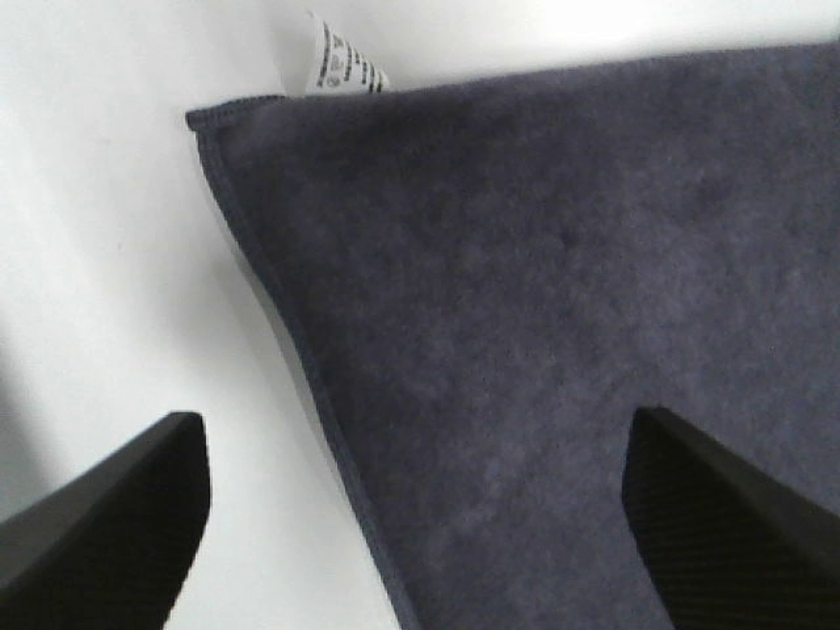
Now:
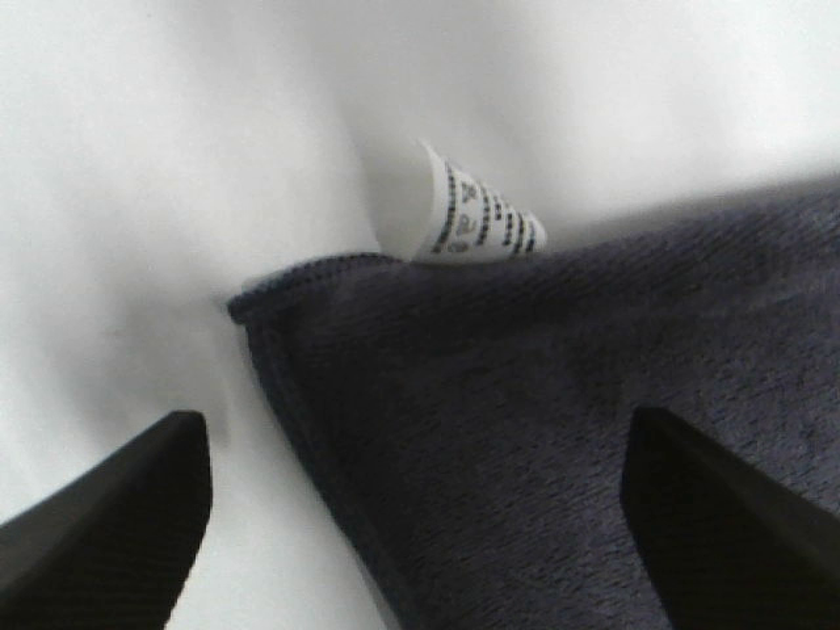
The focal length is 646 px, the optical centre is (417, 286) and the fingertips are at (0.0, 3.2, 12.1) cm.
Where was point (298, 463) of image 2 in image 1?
[232, 240]
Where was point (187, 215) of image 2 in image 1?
[150, 58]
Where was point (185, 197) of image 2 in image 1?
[150, 46]
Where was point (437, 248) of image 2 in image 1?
[319, 81]
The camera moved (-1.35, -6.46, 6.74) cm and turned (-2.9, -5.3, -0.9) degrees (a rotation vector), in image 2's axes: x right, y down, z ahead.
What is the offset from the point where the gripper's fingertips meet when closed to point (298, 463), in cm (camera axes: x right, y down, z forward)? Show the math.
In image 1: (232, 240)
Lens distortion: small
Corrected for the turn = (232, 240) rotated by (2.9, 5.3, 0.9) degrees = (295, 206)
Parallax in y = 206 − 463 = -257 px
Pixels from centre = 206 − 286 = -80 px
Depth = (focal length × move down − pixels from centre × move ahead) / parallax = (646 × (-6.46) − (-80) × 6.74) / (-257) = (-4173.16 − (-539.2)) / (-257) = -3633.96 / (-257) = 14.1 cm
Right of the camera = (x − centre x) × depth / focal length = (298 − 417) × 14.1 / 646 = -2.6 cm
Down from the camera = (y − centre y) × depth / focal length = (463 − 286) × 14.1 / 646 = 3.9 cm
Offset = (right, down, depth) − fingertips = (-2.6, 3.9, 14.1) − (0.0, 3.2, 12.1) = (-2.6, 0.7, 2.0) cm
If I closed now, would that point be between the fingertips? no
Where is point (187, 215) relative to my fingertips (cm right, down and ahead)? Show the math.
In image 1: (150, 58)
Lens distortion: small
Corrected for the turn = (150, 58) rotated by (2.9, 5.3, 0.9) degrees = (217, 25)
Parallax in y = 25 − 215 = -190 px
Pixels from centre = 25 − 286 = -261 px
Depth = (focal length × move down − pixels from centre × move ahead) / parallax = (646 × (-6.46) − (-261) × 6.74) / (-190) = (-4173.16 − (-1759.14)) / (-190) = -2414.02 / (-190) = 12.7 cm
Right of the camera = (x − centre x) × depth / focal length = (187 − 417) × 12.7 / 646 = -4.5 cm
Down from the camera = (y − centre y) × depth / focal length = (215 − 286) × 12.7 / 646 = -1.4 cm
Offset = (right, down, depth) − fingertips = (-4.5, -1.4, 12.7) − (0.0, 3.2, 12.1) = (-4.5, -4.6, 0.6) cm
If I closed now, would that point be between the fingertips? no
